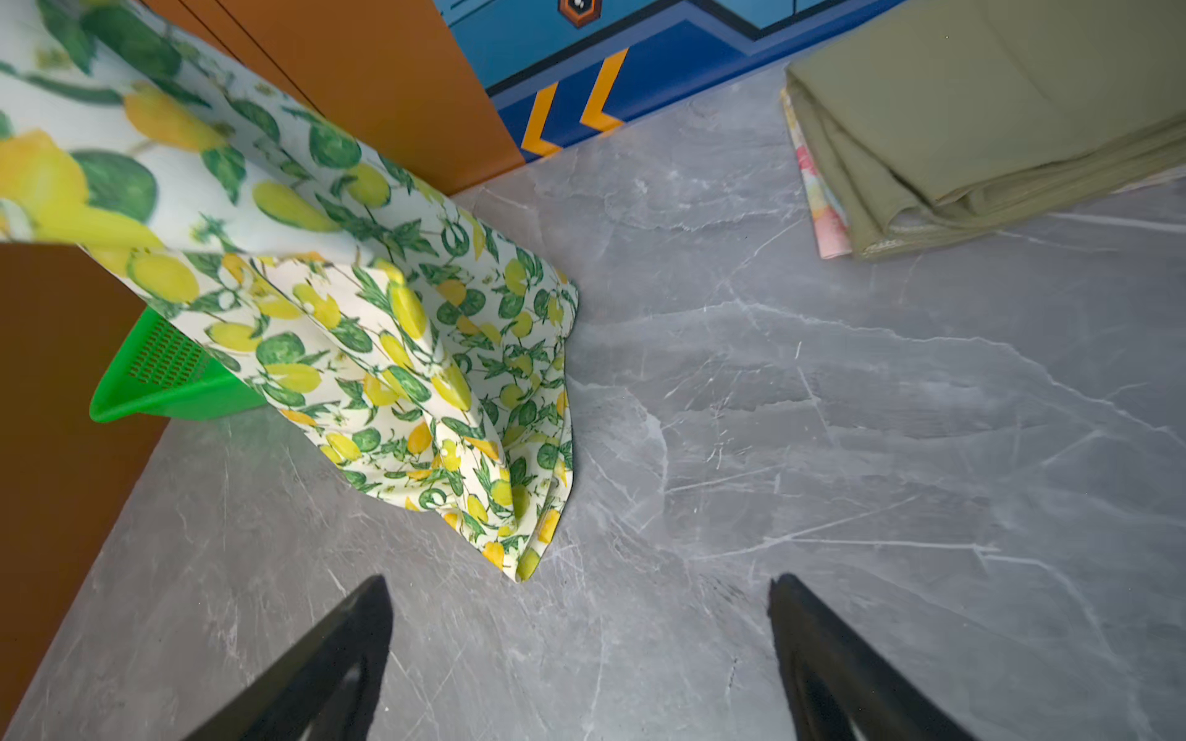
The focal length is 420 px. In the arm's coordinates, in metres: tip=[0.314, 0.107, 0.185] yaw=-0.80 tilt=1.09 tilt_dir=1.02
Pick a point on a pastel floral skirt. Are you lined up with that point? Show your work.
Pastel floral skirt: pixel (389, 320)
Where the gripper would land, going straight down: (709, 621)
Gap right in the picture ~ -0.083 m
Gap up in the picture ~ 0.098 m
Picture right, in the arm's axes = (cos(yaw), sin(yaw)) = (cos(-0.80), sin(-0.80)) = (0.697, -0.717)
Picture up, in the arm's axes = (-sin(yaw), cos(yaw)) = (0.717, 0.697)
Move = gap right * picture right + gap up * picture up = -0.083 * (0.697, -0.717) + 0.098 * (0.717, 0.697) = (0.012, 0.128) m
Target = tip + move = (0.314, 0.107) + (0.012, 0.128) = (0.326, 0.235) m
Length of the move = sqrt(0.012**2 + 0.128**2) = 0.129 m
Lined up (within 0.02 m)? 0.129 >= 0.02, so no
